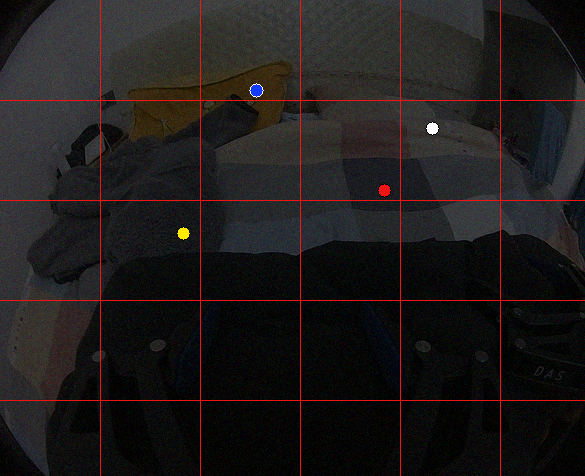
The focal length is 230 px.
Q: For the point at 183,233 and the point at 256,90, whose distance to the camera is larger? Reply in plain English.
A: the point at 256,90
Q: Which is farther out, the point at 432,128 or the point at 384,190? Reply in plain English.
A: Probably the point at 432,128.
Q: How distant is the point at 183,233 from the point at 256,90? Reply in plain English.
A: That's roughly 561 mm.
